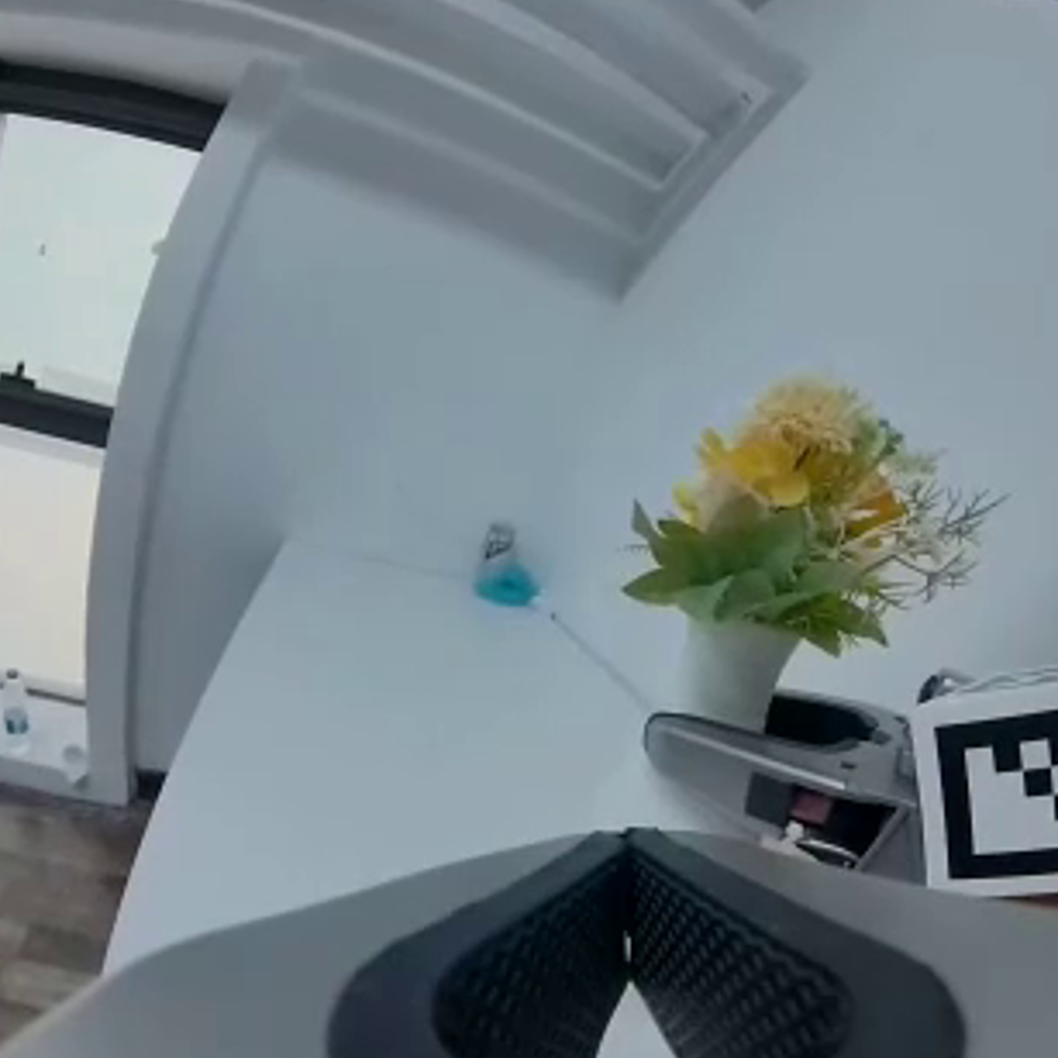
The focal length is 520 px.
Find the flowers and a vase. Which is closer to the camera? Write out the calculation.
Flowers: at (804, 525), depth ≈ 19.8 cm
Vase: at (739, 673), depth ≈ 21.8 cm
Compare the depths: 19.8 < 21.8
Closer to the camera: flowers
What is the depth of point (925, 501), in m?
0.19
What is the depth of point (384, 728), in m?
0.47
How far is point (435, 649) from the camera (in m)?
0.72
